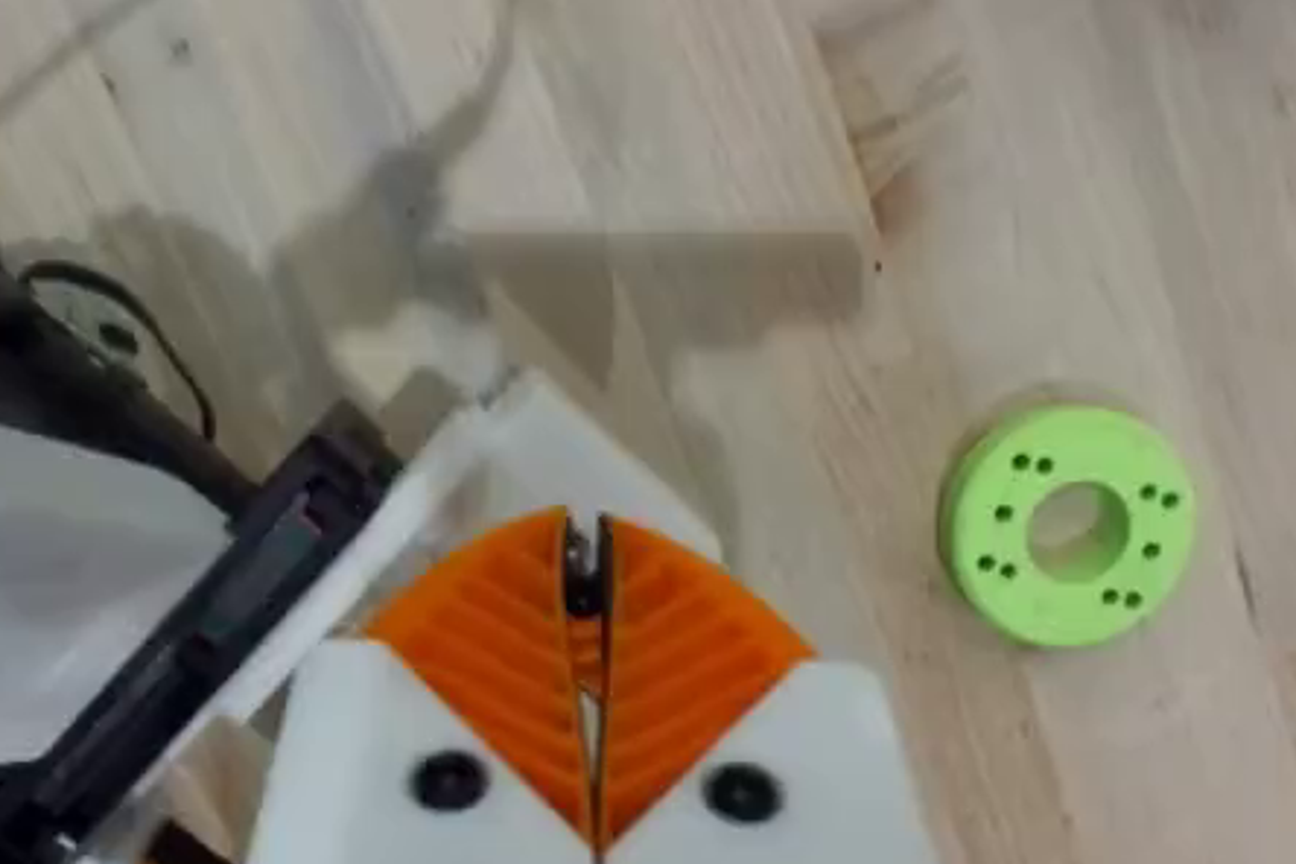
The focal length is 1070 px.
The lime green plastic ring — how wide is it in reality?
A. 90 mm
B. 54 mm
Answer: A
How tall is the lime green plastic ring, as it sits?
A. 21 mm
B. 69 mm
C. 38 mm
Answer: A
